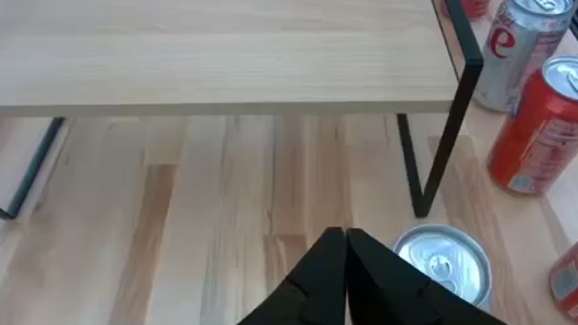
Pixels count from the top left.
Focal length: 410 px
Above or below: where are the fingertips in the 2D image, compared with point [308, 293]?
Above.
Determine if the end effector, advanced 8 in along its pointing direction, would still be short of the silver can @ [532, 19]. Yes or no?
Yes.
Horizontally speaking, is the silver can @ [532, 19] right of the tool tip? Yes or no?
Yes.
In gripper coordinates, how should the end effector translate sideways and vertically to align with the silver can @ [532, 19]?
Right by 7.8 in, up by 2.3 in.
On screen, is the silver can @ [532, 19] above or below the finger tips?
Above.
